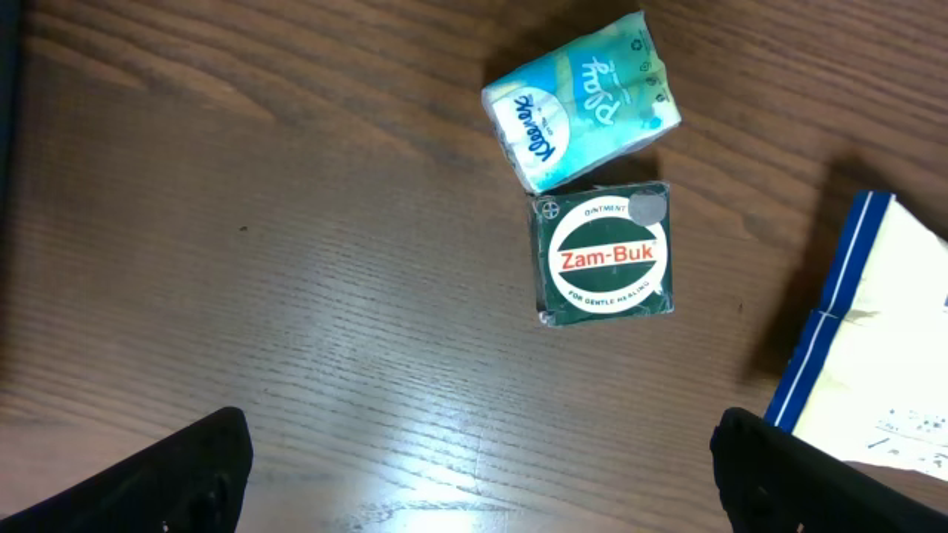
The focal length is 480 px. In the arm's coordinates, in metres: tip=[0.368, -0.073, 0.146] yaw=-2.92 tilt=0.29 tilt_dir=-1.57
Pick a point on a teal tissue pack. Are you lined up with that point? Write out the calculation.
Teal tissue pack: pixel (581, 105)
Spot straight below the gripper: (456, 281)
Gap right in the picture: about 0.052 m
Gap up in the picture: about 0.082 m
Picture right, in the arm's axes = (cos(yaw), sin(yaw)) = (cos(-2.92), sin(-2.92)) = (-0.976, -0.220)
Picture up, in the arm's axes = (-sin(yaw), cos(yaw)) = (0.220, -0.976)
Move = gap right * picture right + gap up * picture up = 0.052 * (-0.976, -0.220) + 0.082 * (0.220, -0.976) = (-0.033, -0.091) m
Target = tip + move = (0.368, -0.073) + (-0.033, -0.091) = (0.335, -0.164) m
Length of the move = sqrt((-0.033)^2 + (-0.091)^2) = 0.097 m
Lined up (within 0.02 m)? 0.097 >= 0.02, so no
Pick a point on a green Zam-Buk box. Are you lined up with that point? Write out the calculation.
Green Zam-Buk box: pixel (600, 243)
Spot straight below the gripper: (456, 281)
Gap right in the picture: about 0.067 m
Gap up in the picture: about 0.023 m
Picture right, in the arm's axes = (cos(yaw), sin(yaw)) = (cos(-2.92), sin(-2.92)) = (-0.976, -0.220)
Picture up, in the arm's axes = (-sin(yaw), cos(yaw)) = (0.220, -0.976)
Move = gap right * picture right + gap up * picture up = 0.067 * (-0.976, -0.220) + 0.023 * (0.220, -0.976) = (-0.060, -0.037) m
Target = tip + move = (0.368, -0.073) + (-0.060, -0.037) = (0.308, -0.110) m
Length of the move = sqrt((-0.060)^2 + (-0.037)^2) = 0.070 m
Lined up (within 0.02 m)? 0.070 >= 0.02, so no
